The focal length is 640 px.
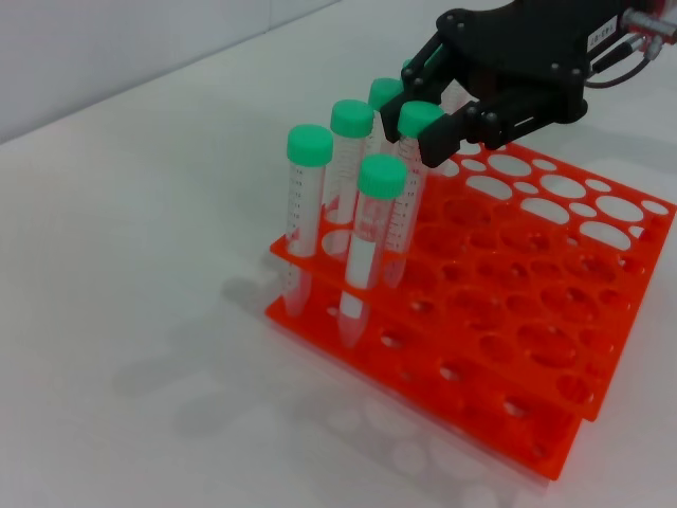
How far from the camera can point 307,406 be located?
318 mm

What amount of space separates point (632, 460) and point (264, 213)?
25.8 centimetres

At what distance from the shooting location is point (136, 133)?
488mm

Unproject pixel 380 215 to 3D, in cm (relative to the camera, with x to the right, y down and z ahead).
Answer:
(2.1, -1.8, 28.2)

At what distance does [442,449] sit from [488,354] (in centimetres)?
5.6

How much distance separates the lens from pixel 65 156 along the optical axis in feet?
1.49

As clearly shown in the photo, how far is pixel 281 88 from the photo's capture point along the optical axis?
1.894 ft

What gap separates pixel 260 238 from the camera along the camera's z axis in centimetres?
41.2

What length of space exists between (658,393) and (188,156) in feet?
1.12

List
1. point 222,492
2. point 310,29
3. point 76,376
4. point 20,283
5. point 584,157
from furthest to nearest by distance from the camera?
point 310,29 > point 584,157 > point 20,283 > point 76,376 > point 222,492

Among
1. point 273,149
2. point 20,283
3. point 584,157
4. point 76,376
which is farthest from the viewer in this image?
point 584,157

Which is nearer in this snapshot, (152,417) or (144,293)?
(152,417)

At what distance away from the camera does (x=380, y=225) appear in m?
0.29

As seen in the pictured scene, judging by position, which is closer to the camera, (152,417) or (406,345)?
(152,417)

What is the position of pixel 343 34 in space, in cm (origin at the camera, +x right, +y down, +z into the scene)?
(1.2, -23.8, 69.4)

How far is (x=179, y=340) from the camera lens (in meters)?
0.34

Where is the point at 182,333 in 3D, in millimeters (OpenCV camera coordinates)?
(-79, 41, 343)

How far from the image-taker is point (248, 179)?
46.2 centimetres

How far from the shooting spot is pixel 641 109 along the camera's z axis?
0.65m

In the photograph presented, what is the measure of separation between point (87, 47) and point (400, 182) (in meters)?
0.33

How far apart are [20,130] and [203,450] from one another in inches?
12.01

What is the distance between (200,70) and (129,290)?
289 millimetres

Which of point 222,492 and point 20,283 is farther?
point 20,283
